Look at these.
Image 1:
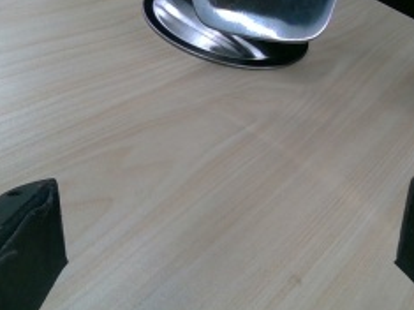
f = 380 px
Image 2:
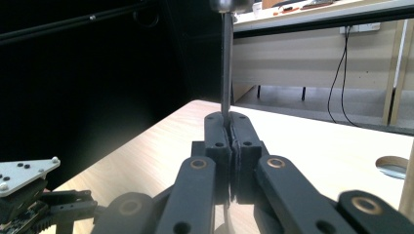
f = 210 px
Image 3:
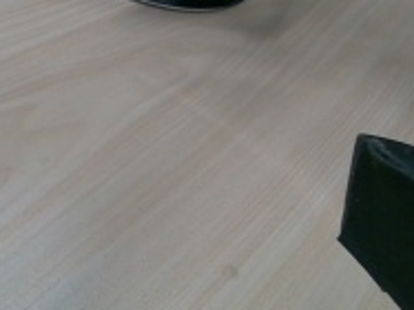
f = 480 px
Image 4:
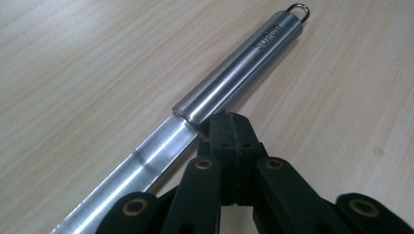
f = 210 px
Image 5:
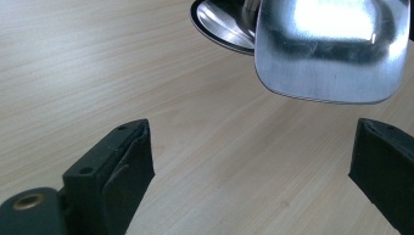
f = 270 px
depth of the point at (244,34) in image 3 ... 302 millimeters
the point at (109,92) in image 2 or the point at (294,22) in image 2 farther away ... the point at (109,92) in image 2
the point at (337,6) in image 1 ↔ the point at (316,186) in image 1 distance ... 282 millimeters
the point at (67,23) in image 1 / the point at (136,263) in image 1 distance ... 203 millimeters
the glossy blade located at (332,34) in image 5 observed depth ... 132 millimeters
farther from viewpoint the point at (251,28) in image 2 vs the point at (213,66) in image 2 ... the point at (213,66) in image 2
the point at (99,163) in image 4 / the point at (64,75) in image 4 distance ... 58 millimeters
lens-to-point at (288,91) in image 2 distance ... 2041 millimeters
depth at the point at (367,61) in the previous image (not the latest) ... 144 millimeters
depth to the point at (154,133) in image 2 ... 600 millimeters
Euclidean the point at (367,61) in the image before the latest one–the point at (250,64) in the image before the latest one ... 87 millimeters
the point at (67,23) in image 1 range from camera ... 285 millimeters
